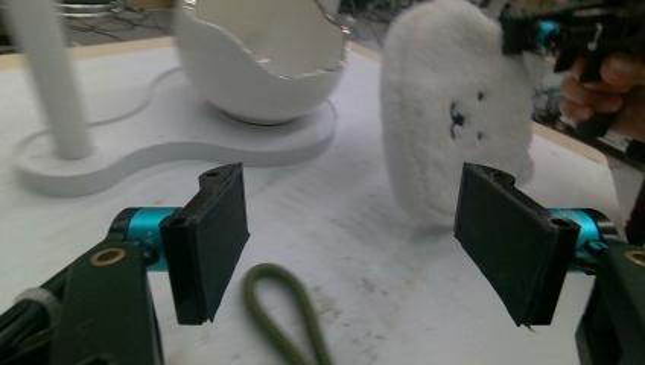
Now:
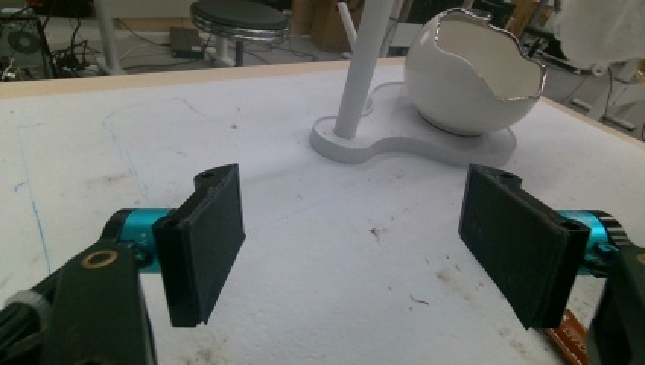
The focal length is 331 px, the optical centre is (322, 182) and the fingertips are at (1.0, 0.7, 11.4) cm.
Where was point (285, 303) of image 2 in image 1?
out of view
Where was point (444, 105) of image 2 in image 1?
[229, 93]
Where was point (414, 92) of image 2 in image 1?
[195, 79]
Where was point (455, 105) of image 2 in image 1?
[237, 90]
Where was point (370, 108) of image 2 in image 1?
[127, 109]
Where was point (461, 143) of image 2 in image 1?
[266, 135]
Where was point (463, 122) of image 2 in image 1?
[260, 110]
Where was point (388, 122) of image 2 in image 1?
[165, 122]
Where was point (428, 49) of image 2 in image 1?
[185, 18]
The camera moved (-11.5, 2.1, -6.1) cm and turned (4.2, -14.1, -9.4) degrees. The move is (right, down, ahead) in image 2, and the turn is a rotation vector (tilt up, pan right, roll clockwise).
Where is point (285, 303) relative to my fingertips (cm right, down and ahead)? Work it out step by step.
Match in image 1: out of view, so can't triangulate
Depth ~ 17.1 cm
Right of the camera = (x - centre x) * depth / focal length = (285 - 322) * 17.1 / 331 = -1.9 cm
Down from the camera = (y - centre y) * depth / focal length = (303 - 182) * 17.1 / 331 = 6.3 cm
From the fingertips = (right, down, depth) - fingertips = (-1.9, 6.3, 17.1) - (1.0, 0.7, 11.4) = (-2.9, 5.6, 5.7) cm
Between the fingers? no
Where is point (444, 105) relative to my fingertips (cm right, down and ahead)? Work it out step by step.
Match in image 1: (229, 93)
Lens distortion: small
Corrected for the turn = (229, 93) rotated by (-4.2, 14.1, 9.4) degrees = (326, 114)
Parallax in x = 326 - 444 = -118 px
Pixels from centre = 326 - 322 = 4 px
Depth = (focal length * move right - pixels from centre * move ahead) / parallax = (331 * (-11.5) - 4 * (-6.1)) / (-118) = (-3806.5 - (-24.4)) / (-118) = -3782.1 / (-118) = 32.1 cm
Right of the camera = (x - centre x) * depth / focal length = (444 - 322) * 32.1 / 331 = 11.8 cm
Down from the camera = (y - centre y) * depth / focal length = (105 - 182) * 32.1 / 331 = -7.5 cm
From the fingertips = (right, down, depth) - fingertips = (11.8, -7.5, 32.1) - (1.0, 0.7, 11.4) = (10.8, -8.2, 20.7) cm
Between the fingers? no
